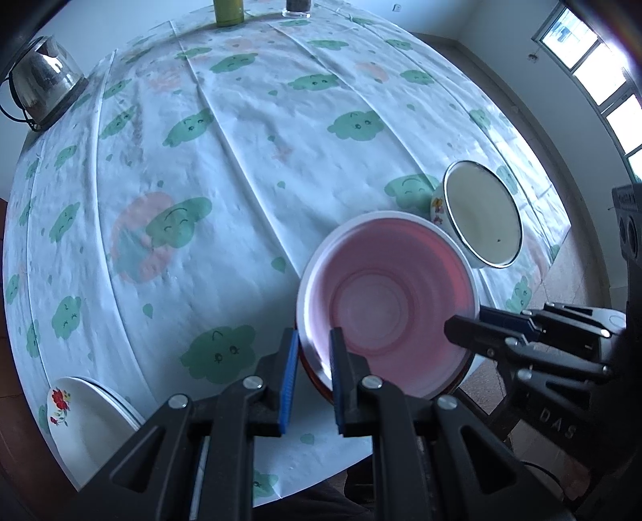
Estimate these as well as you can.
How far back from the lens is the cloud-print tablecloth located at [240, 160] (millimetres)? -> 211 mm.
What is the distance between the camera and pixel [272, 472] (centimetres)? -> 16.2 cm.
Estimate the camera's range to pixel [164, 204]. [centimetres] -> 19.6 cm.
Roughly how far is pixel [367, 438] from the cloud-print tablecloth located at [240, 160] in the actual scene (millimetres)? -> 281 mm.
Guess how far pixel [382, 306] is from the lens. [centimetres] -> 18.0 cm.
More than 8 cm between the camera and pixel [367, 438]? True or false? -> True.
